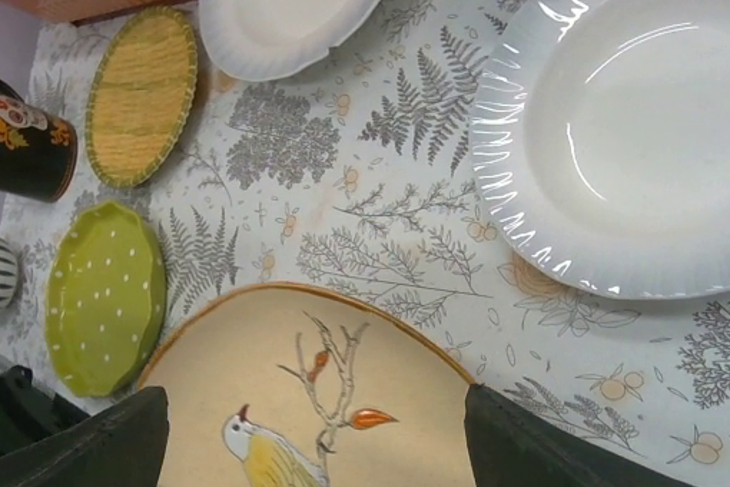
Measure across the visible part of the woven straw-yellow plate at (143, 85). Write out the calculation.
Actual size ≈ 17.5 cm
Edges: (111, 185), (170, 9)
Size in the image = √((170 - 111)² + (185 - 9)²) = 186 px
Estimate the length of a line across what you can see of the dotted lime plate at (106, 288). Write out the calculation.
Actual size ≈ 19.0 cm
Edges: (105, 202), (105, 394)
Size in the image = 394 - 202 = 192 px
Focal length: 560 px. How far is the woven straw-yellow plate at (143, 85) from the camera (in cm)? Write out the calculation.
Distance from the camera = focal length × actual size / size in the image = 560 × 17.5 / 186 = 52.7 cm
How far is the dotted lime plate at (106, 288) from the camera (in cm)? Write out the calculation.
Distance from the camera = focal length × actual size / size in the image = 560 × 19.0 / 192 = 55.4 cm
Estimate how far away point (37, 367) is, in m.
0.661
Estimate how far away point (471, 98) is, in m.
0.349
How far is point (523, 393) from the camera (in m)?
0.313
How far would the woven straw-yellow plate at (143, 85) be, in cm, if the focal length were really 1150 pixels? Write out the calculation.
Distance from the camera = focal length × actual size / size in the image = 1150 × 17.5 / 186 = 108.2 cm
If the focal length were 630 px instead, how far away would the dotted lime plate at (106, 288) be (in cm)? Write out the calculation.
Distance from the camera = focal length × actual size / size in the image = 630 × 19.0 / 192 = 62.3 cm
